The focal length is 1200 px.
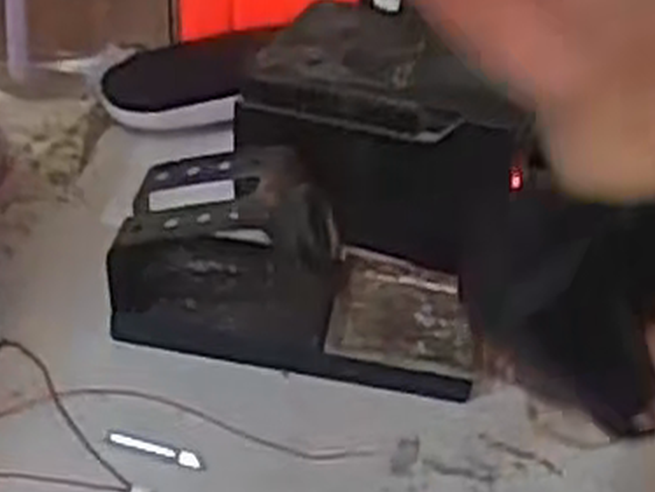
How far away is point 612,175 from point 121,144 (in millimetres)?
404

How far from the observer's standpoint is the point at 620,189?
0.965 feet

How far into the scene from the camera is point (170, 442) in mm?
477

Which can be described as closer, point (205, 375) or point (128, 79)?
point (205, 375)

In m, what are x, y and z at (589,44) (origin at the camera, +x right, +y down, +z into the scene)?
(0.057, -0.044, 0.264)

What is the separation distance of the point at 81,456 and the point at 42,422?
0.94 inches

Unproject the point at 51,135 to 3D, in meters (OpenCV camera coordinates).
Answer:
(-0.151, -0.060, 0.652)

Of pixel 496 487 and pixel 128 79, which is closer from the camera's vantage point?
pixel 496 487

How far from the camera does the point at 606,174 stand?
0.959ft

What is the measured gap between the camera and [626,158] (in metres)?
0.28

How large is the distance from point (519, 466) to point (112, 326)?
0.18 meters

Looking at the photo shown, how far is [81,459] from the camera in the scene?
1.525 ft

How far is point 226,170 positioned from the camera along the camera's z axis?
20.69 inches

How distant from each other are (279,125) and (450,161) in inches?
3.24

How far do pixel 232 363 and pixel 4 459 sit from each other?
10.8 centimetres

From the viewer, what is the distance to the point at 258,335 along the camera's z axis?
20.98 inches

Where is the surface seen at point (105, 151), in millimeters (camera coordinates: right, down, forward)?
(-120, -51, 648)

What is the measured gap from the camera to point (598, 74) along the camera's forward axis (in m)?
0.27

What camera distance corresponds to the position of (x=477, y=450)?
49.7 cm

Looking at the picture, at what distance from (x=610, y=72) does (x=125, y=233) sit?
28.1cm
